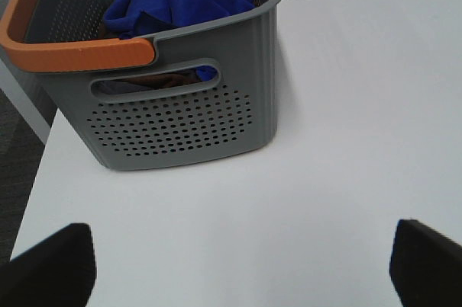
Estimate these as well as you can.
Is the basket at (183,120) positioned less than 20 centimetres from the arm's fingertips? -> No.
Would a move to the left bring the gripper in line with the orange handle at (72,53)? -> Yes.
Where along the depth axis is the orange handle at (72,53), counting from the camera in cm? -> 31.2 centimetres.
